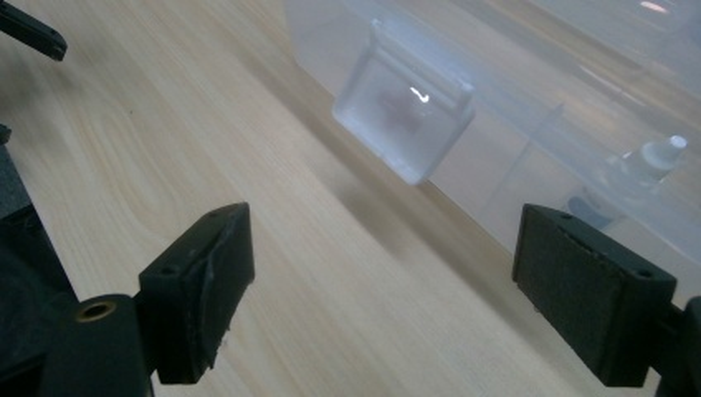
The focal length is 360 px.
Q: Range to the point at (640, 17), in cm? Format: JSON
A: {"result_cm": 30.9}
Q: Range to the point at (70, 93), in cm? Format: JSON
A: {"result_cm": 28.2}
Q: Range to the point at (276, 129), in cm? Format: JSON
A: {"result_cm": 26.5}
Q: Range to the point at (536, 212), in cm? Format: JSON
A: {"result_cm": 9.0}
